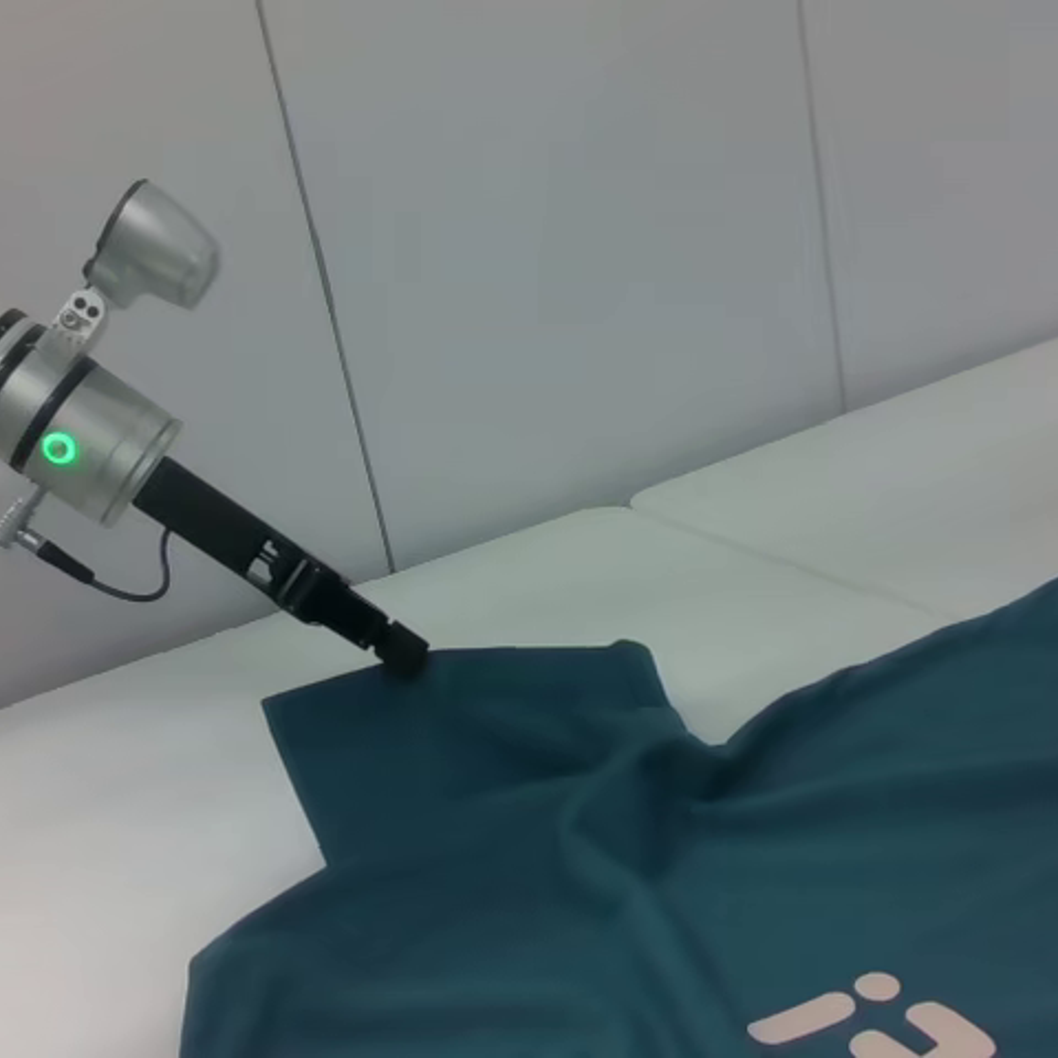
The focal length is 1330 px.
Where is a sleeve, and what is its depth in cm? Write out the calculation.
Location: (384, 754)
Edge pixels: (296, 788), (647, 650)
Span in pixels = sqrt((647 - 296)^2 + (788 - 650)^2) = 377 px
Physical span ≈ 18.5 cm
Depth = focal length * physical span / span in pixels = 1330 * 18.5 / 377 = 65.3 cm
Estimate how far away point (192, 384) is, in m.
0.85
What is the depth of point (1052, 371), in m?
1.02
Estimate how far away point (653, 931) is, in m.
0.46
